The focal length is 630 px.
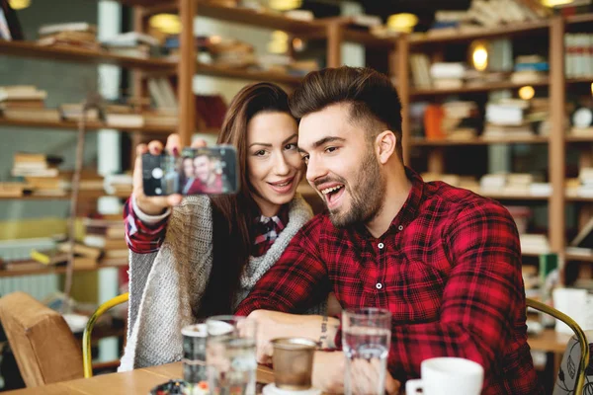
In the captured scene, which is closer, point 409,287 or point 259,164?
point 409,287

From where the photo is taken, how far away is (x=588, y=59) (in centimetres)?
421

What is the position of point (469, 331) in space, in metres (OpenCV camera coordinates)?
(0.34, 0.27, 1.25)

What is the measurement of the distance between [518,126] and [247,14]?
6.69 feet

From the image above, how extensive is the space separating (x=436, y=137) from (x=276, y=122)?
3.15 meters

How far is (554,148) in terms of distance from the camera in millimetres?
4176

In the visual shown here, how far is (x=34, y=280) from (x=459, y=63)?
335 cm

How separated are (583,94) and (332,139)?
332 centimetres

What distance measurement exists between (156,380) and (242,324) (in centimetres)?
35

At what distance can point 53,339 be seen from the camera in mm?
1550

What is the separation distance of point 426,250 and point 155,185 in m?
0.75

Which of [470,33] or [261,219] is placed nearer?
[261,219]

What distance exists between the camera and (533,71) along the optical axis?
435cm

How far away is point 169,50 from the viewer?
3.77 metres

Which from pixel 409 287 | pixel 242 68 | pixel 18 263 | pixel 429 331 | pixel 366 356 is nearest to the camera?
pixel 366 356

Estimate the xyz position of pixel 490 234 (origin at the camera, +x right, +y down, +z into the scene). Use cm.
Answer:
(44, 8, 142)

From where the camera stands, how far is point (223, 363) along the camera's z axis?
957 millimetres

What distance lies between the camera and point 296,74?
4.33 m

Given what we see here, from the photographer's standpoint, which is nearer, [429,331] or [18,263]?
[429,331]

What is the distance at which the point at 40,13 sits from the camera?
4016 millimetres

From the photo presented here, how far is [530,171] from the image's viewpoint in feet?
16.1

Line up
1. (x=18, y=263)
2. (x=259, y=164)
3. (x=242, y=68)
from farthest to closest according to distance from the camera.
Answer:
(x=242, y=68) > (x=18, y=263) > (x=259, y=164)

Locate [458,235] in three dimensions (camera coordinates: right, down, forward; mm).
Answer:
(384, 90, 1503)
